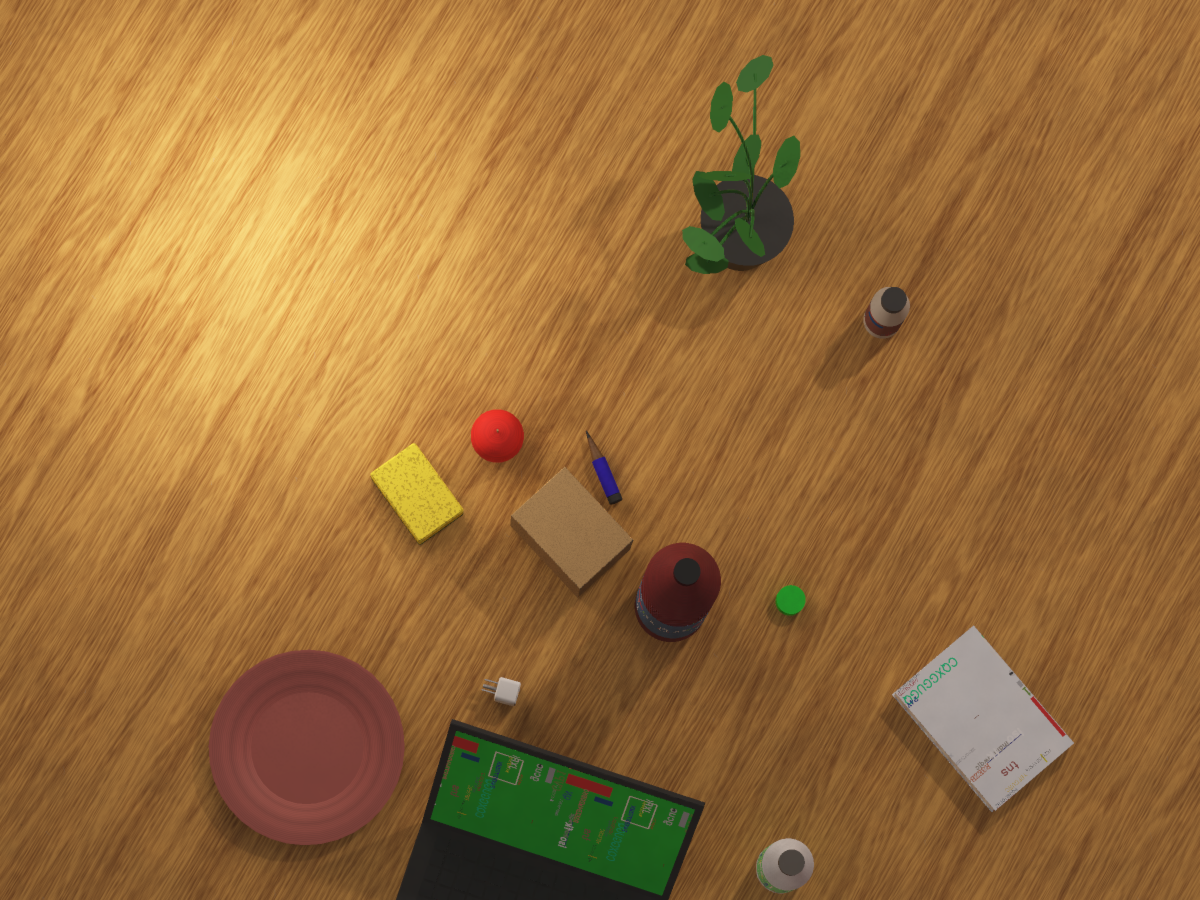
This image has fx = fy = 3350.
* **depth reading for the bottle at (784, 866):** 3.88m.
* **the plate at (306, 747) depth value:** 4.02m.
* **camera depth of the spot at pixel (437, 284):** 4.13m.
* **estimated depth of the marker at (604, 473):** 4.08m.
